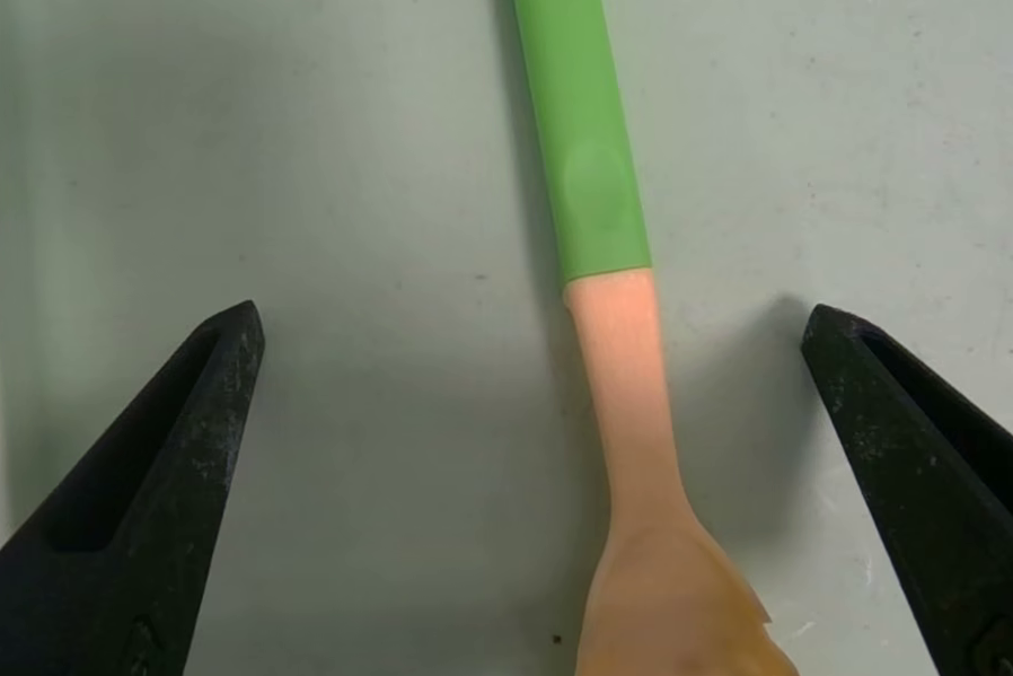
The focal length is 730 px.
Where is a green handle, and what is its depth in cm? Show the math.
Location: (571, 52)
Edge pixels: (535, 113), (619, 98)
Span in pixels = sqrt((619 - 535)**2 + (113 - 98)**2) = 85 px
Actual span ~ 1.3 cm
Distance = focal length * actual span / span in pixels = 730 * 1.3 / 85 = 11.2 cm
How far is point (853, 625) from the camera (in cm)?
12.1
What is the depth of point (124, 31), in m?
0.125
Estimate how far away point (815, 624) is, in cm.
12.1
